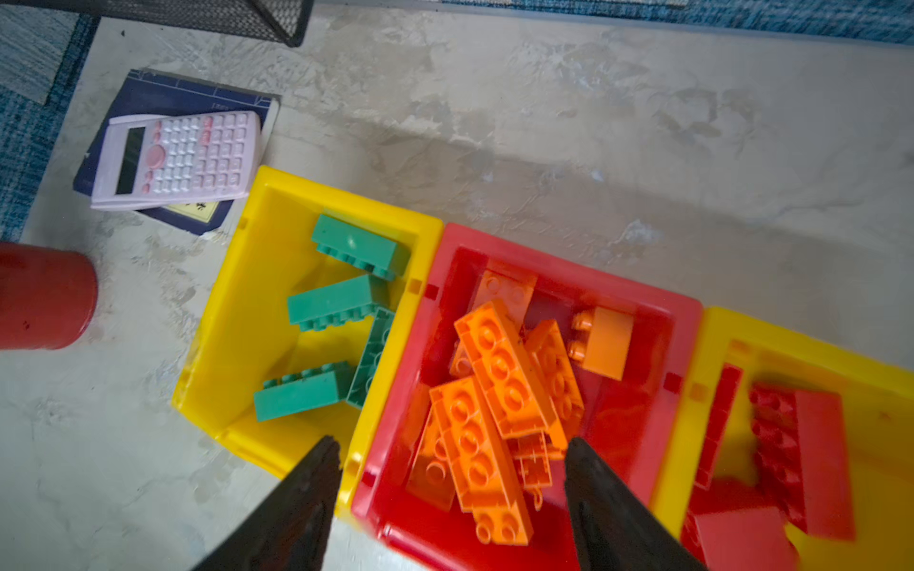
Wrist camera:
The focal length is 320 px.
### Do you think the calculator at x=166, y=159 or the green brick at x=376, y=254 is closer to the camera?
the green brick

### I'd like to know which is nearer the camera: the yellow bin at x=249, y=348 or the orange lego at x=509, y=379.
the orange lego

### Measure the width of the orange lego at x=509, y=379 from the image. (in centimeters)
roughly 3.2 centimetres

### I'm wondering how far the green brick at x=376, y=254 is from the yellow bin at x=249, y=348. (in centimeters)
roughly 10.2 centimetres

